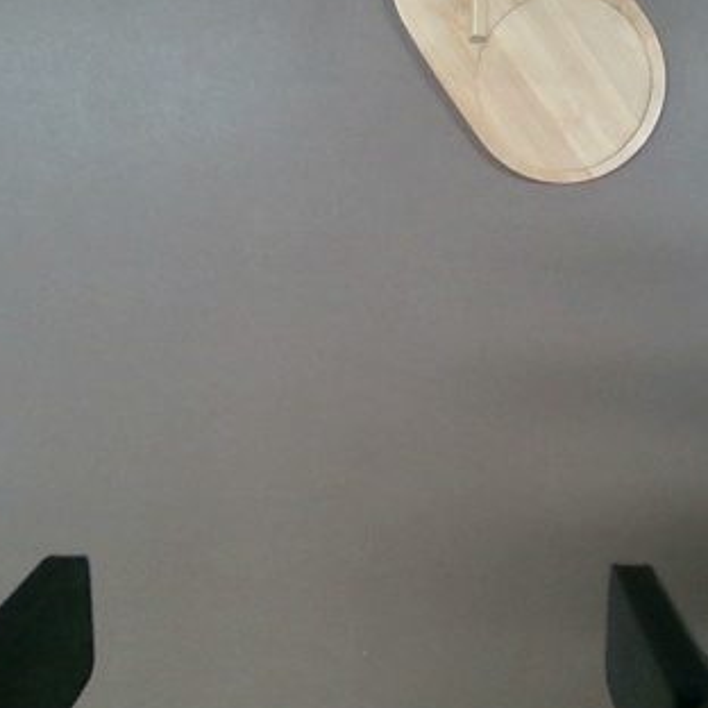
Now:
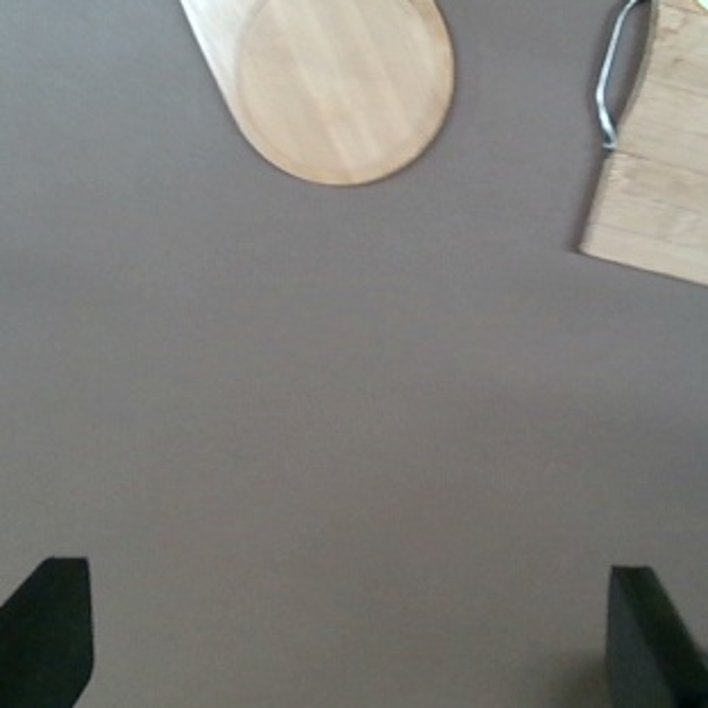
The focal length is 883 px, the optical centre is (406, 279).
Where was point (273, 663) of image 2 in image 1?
[586, 619]
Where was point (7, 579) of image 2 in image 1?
[341, 589]
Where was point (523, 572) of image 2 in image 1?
out of view
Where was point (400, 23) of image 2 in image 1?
[611, 29]
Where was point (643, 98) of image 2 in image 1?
out of view
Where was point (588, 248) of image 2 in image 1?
out of view
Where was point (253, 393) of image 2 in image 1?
[532, 380]
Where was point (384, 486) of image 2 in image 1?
[660, 440]
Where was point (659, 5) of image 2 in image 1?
out of view
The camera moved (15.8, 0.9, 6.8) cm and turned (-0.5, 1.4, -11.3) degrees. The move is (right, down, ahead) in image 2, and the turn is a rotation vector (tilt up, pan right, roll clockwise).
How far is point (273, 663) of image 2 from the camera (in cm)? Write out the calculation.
Match in image 1: (586, 619)
Lens distortion: small
Without the rotation = (586, 619) rotated by (0.5, -1.4, 11.3) degrees = (494, 635)
Disparity in x = 494 - 273 = 221 px
Pixels from centre = 494 - 406 = 88 px
Depth = (focal length * move right - pixels from centre * move ahead) / disparity = (883 * 15.8 - 88 * 6.8) / 221 = (13951.4 - 598.4) / 221 = 13353 / 221 = 60.4 cm
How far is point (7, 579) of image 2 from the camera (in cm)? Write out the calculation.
Match in image 1: (341, 589)
Lens distortion: small
Without the rotation = (341, 589) rotated by (0.5, -1.4, 11.3) degrees = (261, 560)
Disparity in x = 261 - 7 = 254 px
Pixels from centre = 261 - 406 = -145 px
Depth = (focal length * move right - pixels from centre * move ahead) / disparity = (883 * 15.8 - (-145) * 6.8) / 254 = (13951.4 - (-986)) / 254 = 14937.4 / 254 = 58.8 cm
